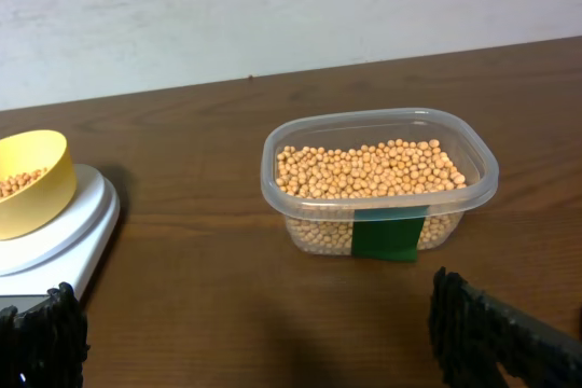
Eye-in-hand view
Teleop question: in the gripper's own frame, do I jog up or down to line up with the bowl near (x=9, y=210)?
Down.
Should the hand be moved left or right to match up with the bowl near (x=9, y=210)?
Left.
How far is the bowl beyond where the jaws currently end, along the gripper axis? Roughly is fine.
Approx. 17 cm.
